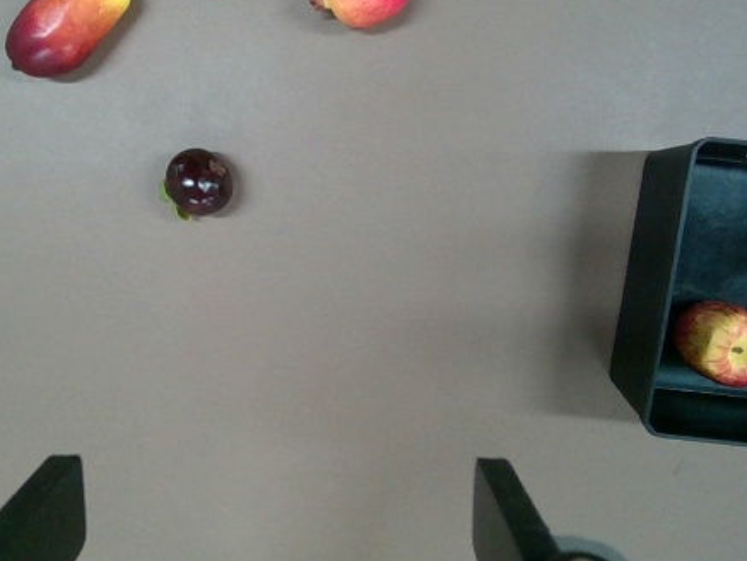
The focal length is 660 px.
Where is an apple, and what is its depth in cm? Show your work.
Position in the image: (727, 344)
Edge pixels: (712, 378), (741, 307)
Size in the image = sqrt((741 - 712)^2 + (378 - 307)^2) = 77 px
True size: about 6.6 cm
Depth = focal length * true size / size in the image = 660 * 6.6 / 77 = 56.6 cm
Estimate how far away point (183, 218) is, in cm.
62.1
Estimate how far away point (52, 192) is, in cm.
63.6
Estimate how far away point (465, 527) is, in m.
0.66
